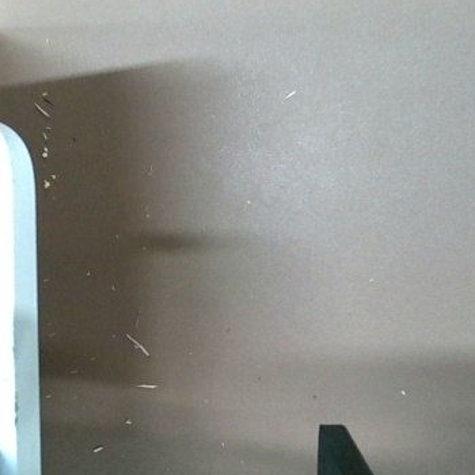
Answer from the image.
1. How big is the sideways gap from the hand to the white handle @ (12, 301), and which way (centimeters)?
My estimate is 3.8 centimeters left.
